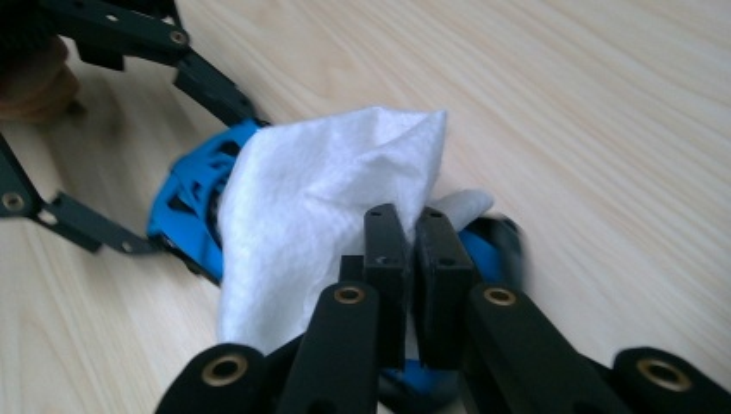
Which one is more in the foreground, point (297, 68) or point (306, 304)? point (306, 304)
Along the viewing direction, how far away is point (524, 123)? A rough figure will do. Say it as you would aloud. eighteen centimetres
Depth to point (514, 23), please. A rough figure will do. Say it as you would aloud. twenty-one centimetres
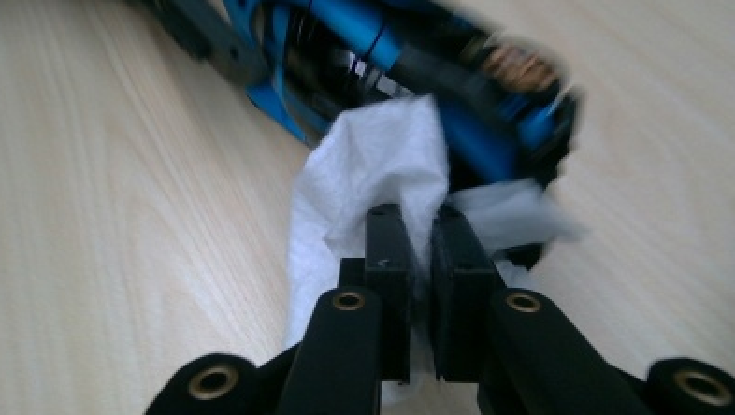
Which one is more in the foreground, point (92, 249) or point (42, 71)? point (92, 249)
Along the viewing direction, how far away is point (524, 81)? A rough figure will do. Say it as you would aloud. eleven centimetres
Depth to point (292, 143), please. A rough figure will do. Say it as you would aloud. seventeen centimetres
